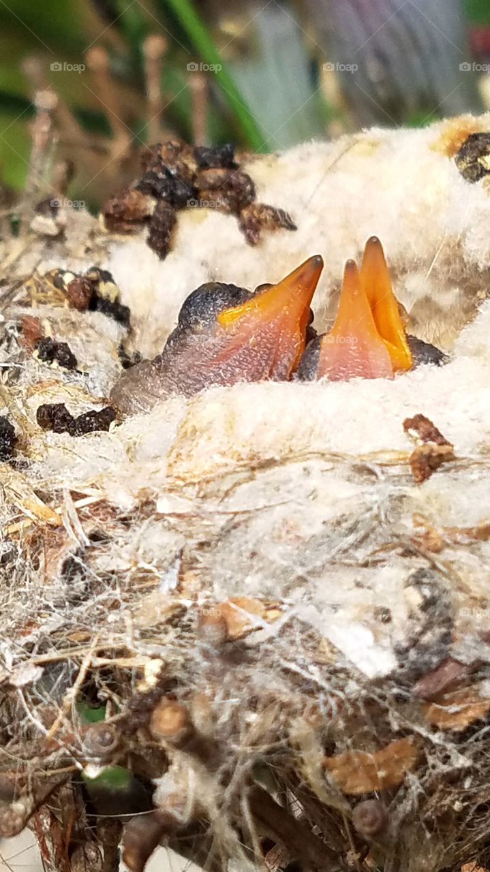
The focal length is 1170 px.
The baby bird located at (225, 339) appears at a camera distance of 4.1 inches.
Straight-line distance, the baby bird located at (225, 339) to the spot at (344, 340): 0.4 inches.
The spot at (68, 260) has a depth from the camera of 4.8 inches.
The segment joining the spot at (68, 260) and the spot at (214, 188) has a length of 0.7 inches.
Looking at the spot at (214, 188) and the spot at (247, 502), the camera sits closer to the spot at (247, 502).
From where the picture was taken, the spot at (344, 340) is about 3.9 inches away.
